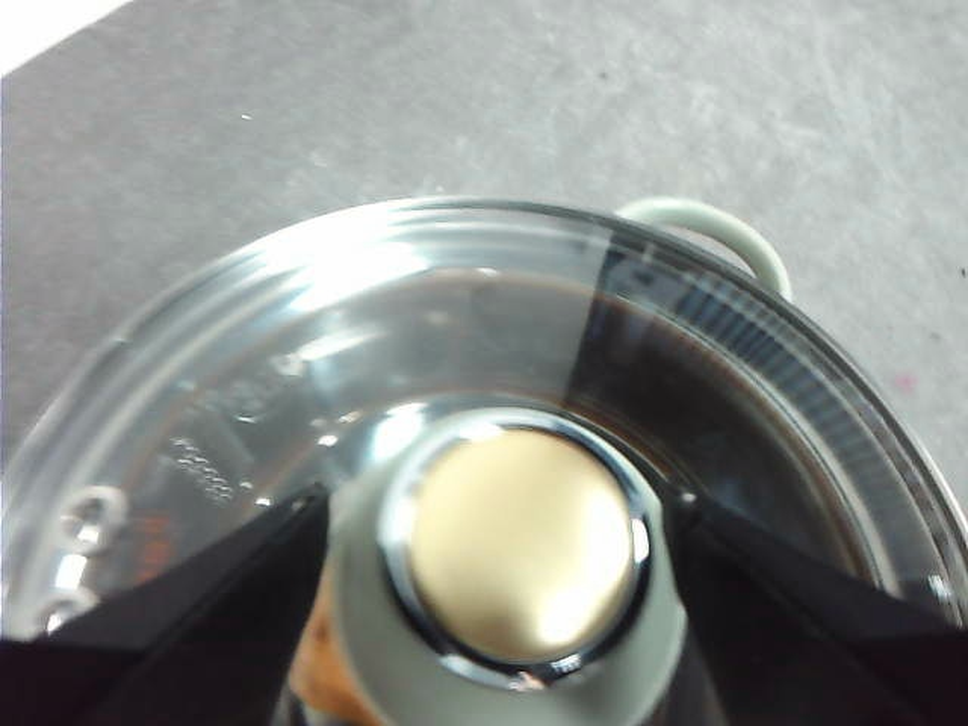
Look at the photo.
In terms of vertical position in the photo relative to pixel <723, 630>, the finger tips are further up.
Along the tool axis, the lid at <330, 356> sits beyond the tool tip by 3.5 in.
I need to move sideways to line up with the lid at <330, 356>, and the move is 2.0 in left.
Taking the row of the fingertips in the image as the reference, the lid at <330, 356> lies above it.
